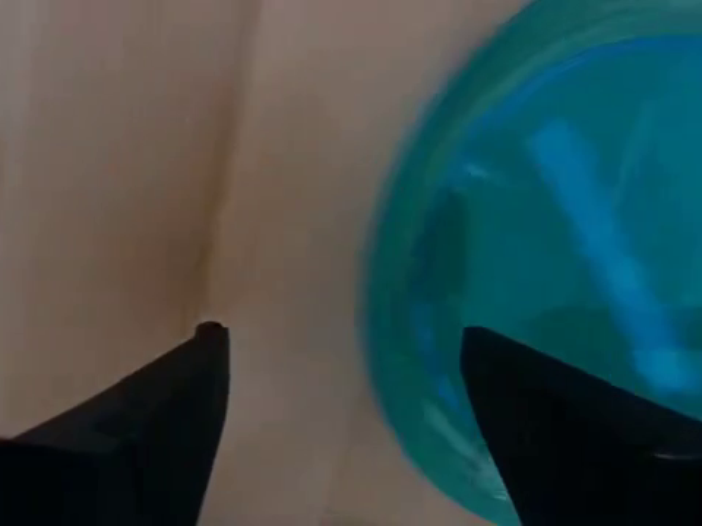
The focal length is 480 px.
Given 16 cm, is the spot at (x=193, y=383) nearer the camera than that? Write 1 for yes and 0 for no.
1
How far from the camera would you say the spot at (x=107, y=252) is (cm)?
The camera is 11.1 cm from the spot at (x=107, y=252).
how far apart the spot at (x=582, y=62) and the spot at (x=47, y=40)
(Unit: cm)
That's roughly 12.5 cm.
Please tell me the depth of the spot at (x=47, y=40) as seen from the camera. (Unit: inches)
I'd estimate 3.8 in.
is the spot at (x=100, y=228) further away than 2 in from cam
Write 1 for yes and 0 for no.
1
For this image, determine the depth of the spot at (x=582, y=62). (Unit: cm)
It's roughly 12.2 cm from the lens.
